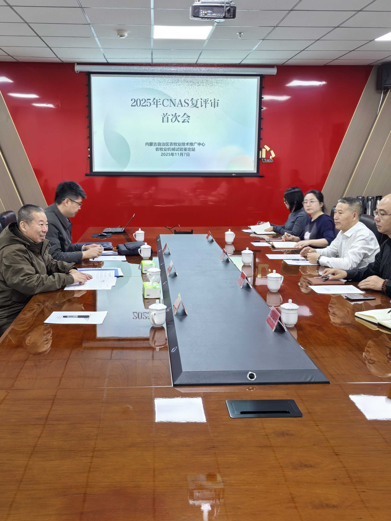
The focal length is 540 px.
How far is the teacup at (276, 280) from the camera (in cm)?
340.1
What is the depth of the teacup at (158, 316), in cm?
269.4
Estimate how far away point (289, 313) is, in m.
2.68
